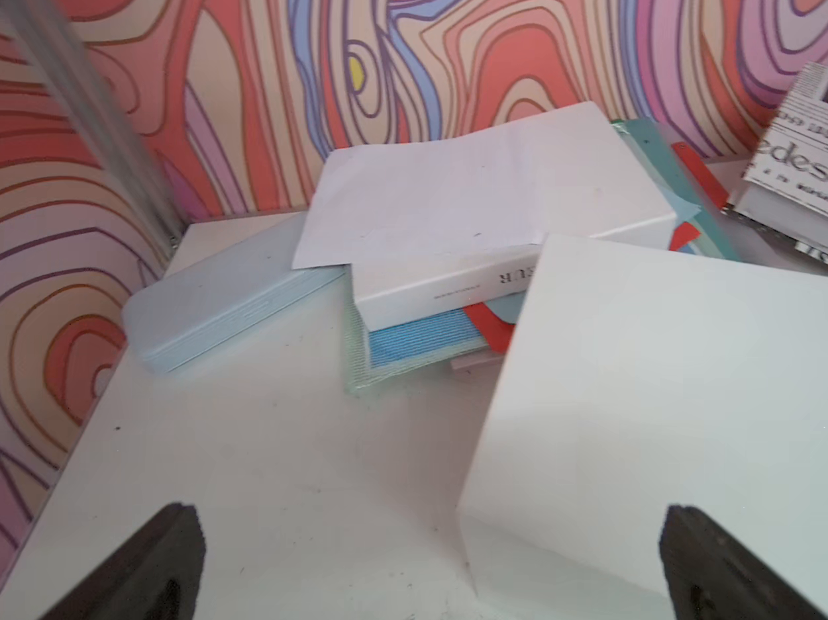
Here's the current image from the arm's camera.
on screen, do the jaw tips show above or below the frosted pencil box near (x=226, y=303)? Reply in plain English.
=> In the image, the jaw tips are below the frosted pencil box near (x=226, y=303).
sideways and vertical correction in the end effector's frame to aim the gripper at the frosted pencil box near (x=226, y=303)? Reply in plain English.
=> The alignment correction needed for the frosted pencil box near (x=226, y=303) in the end effector's frame is 20.4 centimeters to the left and 11.2 centimeters down.
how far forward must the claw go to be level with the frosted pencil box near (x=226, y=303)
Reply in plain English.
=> About 29.0 centimeters.
